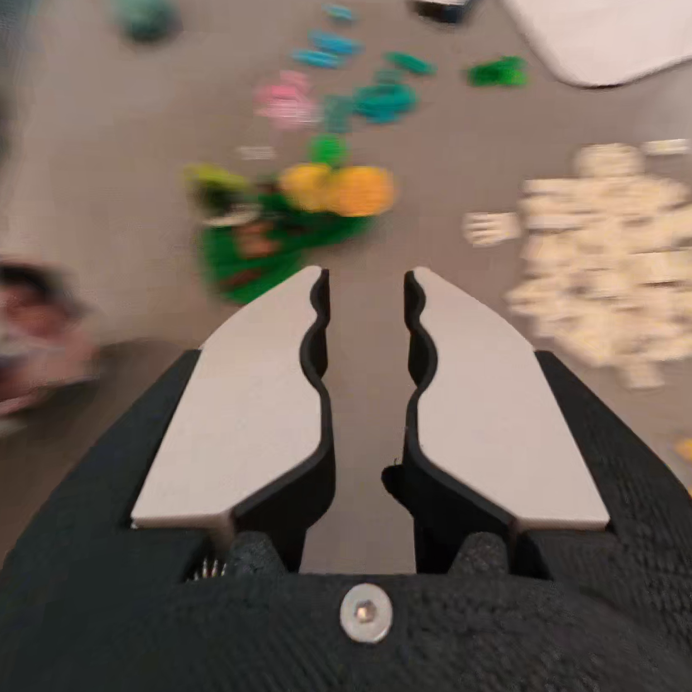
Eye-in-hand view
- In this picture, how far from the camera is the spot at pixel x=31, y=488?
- 0.282 meters, roughly.
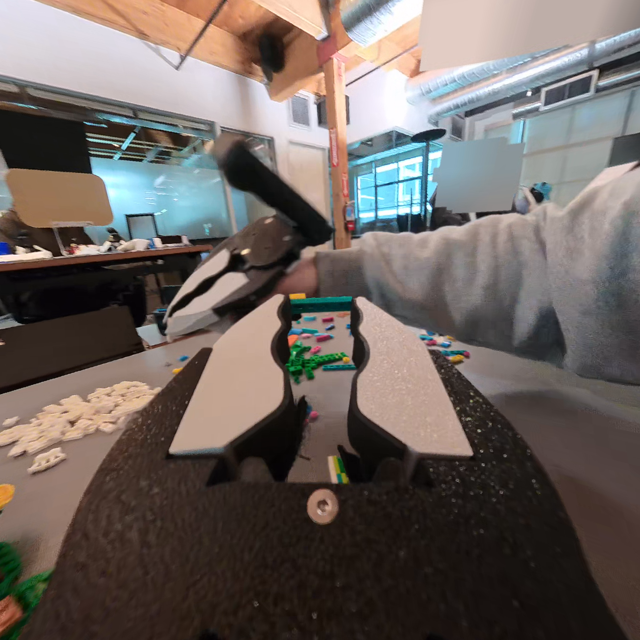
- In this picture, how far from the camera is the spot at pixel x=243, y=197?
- 4.730 meters, roughly.
